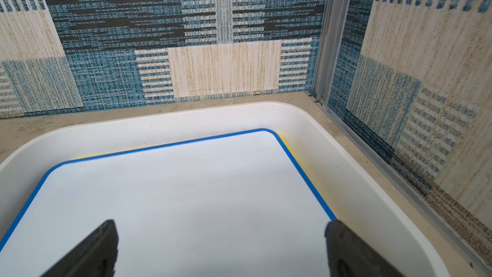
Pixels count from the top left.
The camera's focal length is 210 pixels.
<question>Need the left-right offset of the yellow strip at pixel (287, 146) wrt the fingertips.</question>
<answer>Approximately 9.3 centimeters right.</answer>
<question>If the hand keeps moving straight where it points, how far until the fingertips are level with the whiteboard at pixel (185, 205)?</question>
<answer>It's 10.2 centimeters.</answer>
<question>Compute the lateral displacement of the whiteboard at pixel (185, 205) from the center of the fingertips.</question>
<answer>My estimate is 4.2 centimeters left.</answer>
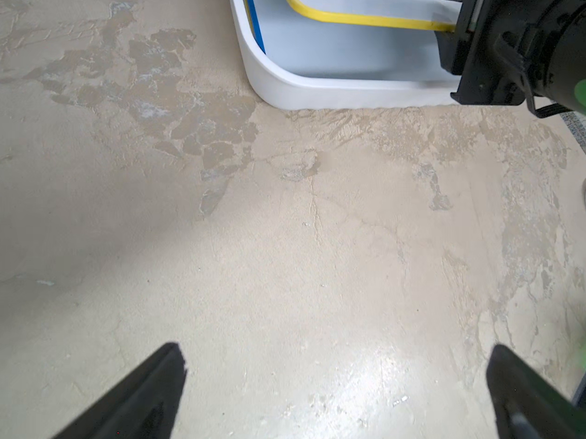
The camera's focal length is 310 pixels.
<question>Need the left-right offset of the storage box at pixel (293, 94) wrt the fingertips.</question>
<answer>Approximately 4.1 centimeters left.</answer>
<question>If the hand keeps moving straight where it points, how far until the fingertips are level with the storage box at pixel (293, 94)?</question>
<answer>It's 21.8 centimeters.</answer>
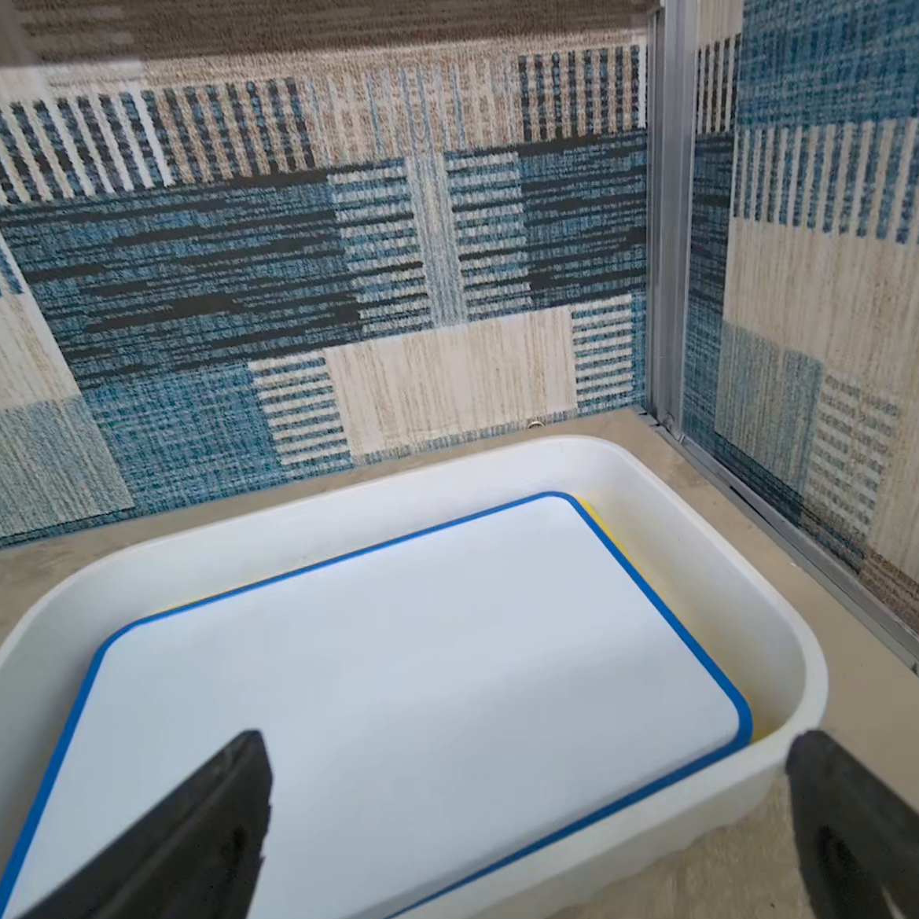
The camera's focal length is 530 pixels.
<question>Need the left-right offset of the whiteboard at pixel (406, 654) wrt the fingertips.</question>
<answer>Approximately 7.3 centimeters left.</answer>
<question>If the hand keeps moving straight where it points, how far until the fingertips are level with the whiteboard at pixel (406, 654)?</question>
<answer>It's 15.9 centimeters.</answer>
